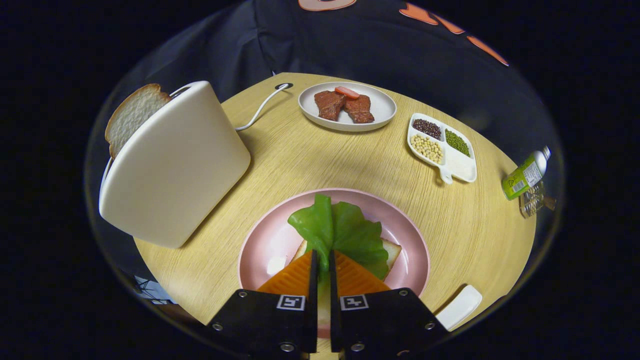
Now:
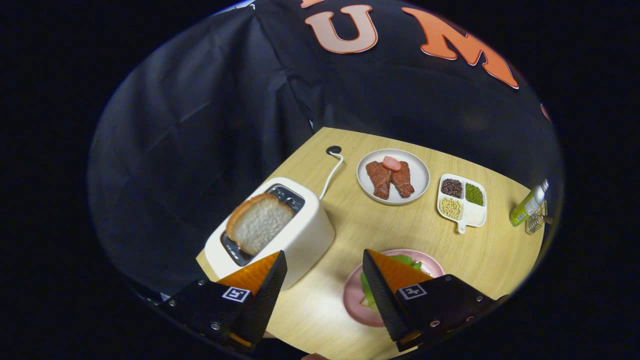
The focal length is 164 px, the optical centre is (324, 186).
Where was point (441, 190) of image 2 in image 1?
[412, 126]
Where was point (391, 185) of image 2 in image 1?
[342, 112]
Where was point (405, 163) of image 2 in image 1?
[365, 96]
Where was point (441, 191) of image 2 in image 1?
[412, 127]
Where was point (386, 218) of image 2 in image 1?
[331, 147]
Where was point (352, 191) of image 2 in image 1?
[291, 117]
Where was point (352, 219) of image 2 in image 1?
[282, 145]
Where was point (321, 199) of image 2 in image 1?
[251, 127]
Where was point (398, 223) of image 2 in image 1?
[348, 154]
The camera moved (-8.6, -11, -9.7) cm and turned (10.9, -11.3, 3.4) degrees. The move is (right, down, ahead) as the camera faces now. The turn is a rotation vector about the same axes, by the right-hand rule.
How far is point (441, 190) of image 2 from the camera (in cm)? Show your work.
Same point in image 1: (412, 126)
Lens distortion: too large to triangulate
Depth by eye ≈ 35.0 cm
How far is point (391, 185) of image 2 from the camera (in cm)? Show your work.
Same point in image 1: (342, 112)
Lens distortion: too large to triangulate
Depth by eye ≈ 40.6 cm
